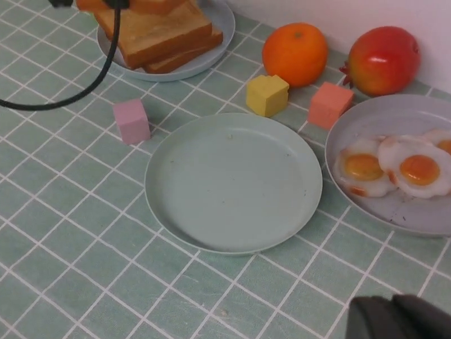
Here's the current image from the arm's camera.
To stack the toast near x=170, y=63 on top of the fried egg near x=422, y=170, which way across the picture must the toast be moved, left or right?
Answer:
right
To push the toast away from the fried egg near x=422, y=170, should I put my hand on the right or left side of the toast, as seen from the camera?
Answer:
right
If a label said the mint-green plate near x=232, y=181 is longer than the fried egg near x=422, y=170, would the label be inaccurate?
Answer:
no
Would recording the width of the fried egg near x=422, y=170 in place of the width of the mint-green plate near x=232, y=181 underestimate or overestimate the true width of the mint-green plate near x=232, y=181?
Answer:
underestimate
